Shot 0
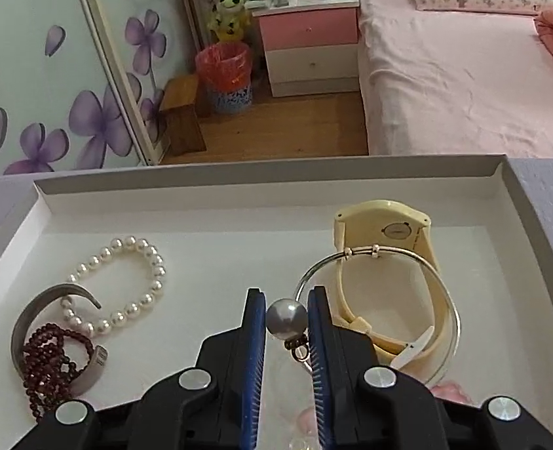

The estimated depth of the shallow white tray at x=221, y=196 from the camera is 252 millimeters.
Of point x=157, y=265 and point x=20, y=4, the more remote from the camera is point x=20, y=4.
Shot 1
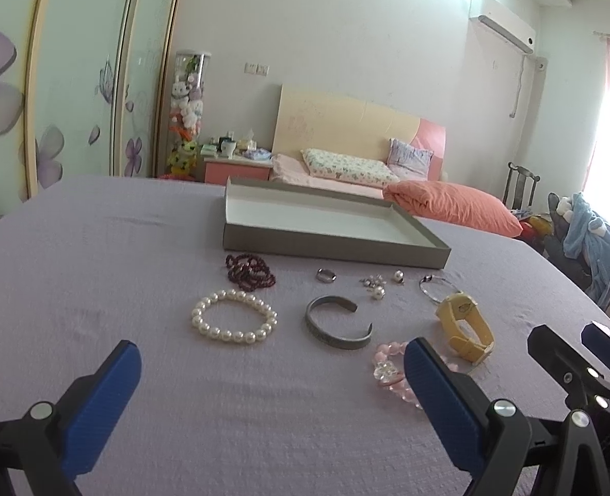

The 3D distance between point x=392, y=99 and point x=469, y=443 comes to 2732 millimeters.
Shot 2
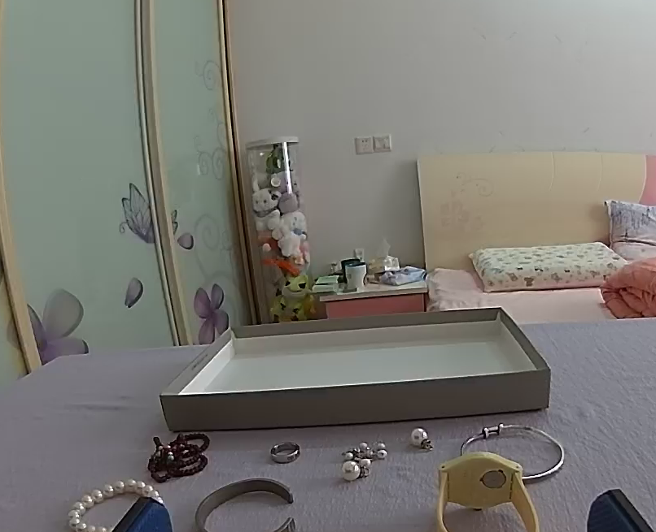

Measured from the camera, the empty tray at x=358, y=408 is 382 millimeters away.
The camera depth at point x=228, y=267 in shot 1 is 334 millimeters.
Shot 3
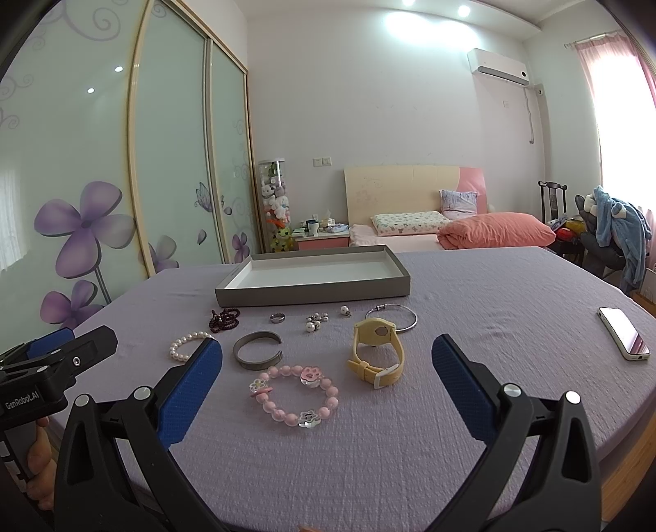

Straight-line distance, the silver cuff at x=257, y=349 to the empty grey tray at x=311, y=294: 132 millimeters.
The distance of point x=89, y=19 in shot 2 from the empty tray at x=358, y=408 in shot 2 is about 1473 millimeters.
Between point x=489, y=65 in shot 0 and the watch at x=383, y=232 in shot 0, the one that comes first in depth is the watch at x=383, y=232 in shot 0.
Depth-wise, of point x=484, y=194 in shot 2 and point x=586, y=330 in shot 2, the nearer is point x=586, y=330 in shot 2.
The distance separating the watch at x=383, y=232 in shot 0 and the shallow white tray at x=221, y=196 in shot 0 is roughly 108 millimeters.
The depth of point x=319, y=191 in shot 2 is 2502 millimeters.
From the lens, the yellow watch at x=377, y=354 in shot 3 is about 271 millimeters away.
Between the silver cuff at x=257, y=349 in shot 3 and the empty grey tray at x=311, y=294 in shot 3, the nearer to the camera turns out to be the silver cuff.
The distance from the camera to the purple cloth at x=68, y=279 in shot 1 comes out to 248 millimeters.
